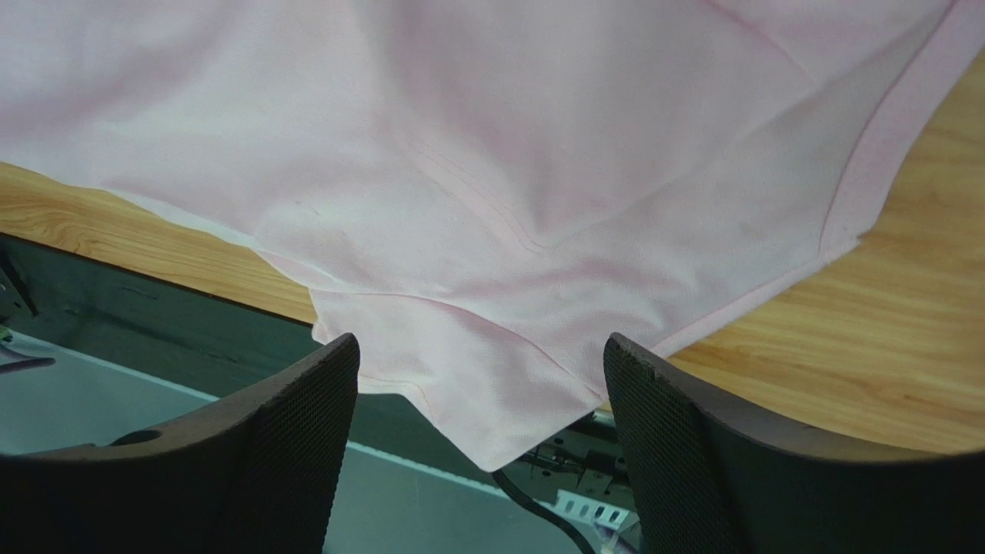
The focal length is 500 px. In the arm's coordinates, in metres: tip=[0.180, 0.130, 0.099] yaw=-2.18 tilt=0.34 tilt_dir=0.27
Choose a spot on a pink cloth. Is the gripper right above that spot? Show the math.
Pink cloth: pixel (532, 174)
Going straight down, the gripper lands at: (539, 191)
Offset right in the picture ≈ -0.004 m
Offset up in the picture ≈ 0.008 m
Picture right, in the arm's axes = (cos(yaw), sin(yaw)) = (cos(-2.18), sin(-2.18)) = (-0.572, -0.820)
Picture up, in the arm's axes = (-sin(yaw), cos(yaw)) = (0.820, -0.572)
Move = offset right * picture right + offset up * picture up = -0.004 * (-0.572, -0.820) + 0.008 * (0.820, -0.572) = (0.009, -0.001) m
New position = tip + move = (0.180, 0.130) + (0.009, -0.001) = (0.189, 0.129) m
Distance to move = sqrt(0.009^2 + (-0.001)^2) = 0.009 m
Lined up (within 0.02 m)? 0.009 < 0.02, so yes
